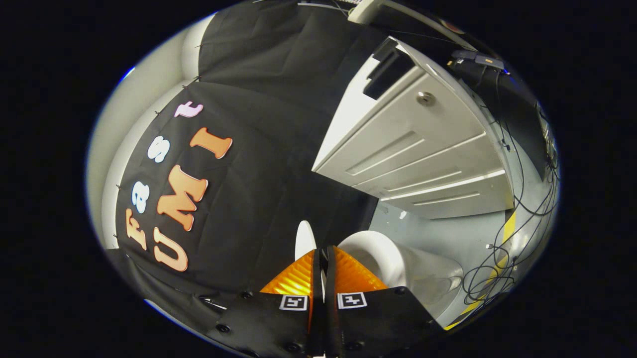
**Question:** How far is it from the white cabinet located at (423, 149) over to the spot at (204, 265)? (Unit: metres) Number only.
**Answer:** 1.323

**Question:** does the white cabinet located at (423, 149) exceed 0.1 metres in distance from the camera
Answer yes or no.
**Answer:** yes

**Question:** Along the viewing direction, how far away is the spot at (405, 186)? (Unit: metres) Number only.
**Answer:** 0.386

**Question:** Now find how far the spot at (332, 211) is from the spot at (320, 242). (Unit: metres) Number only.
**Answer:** 0.271

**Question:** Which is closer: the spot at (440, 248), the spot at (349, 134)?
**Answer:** spot at (349, 134)

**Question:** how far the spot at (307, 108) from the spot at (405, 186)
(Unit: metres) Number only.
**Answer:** 0.957

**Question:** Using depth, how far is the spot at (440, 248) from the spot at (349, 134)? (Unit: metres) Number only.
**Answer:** 0.624

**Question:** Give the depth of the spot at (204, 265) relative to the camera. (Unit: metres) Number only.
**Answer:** 0.763

